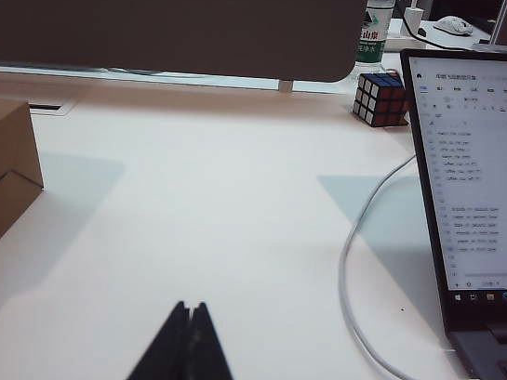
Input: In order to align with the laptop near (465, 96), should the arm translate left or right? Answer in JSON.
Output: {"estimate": "right"}
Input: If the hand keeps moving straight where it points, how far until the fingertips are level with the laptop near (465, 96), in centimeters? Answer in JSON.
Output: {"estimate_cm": 26}
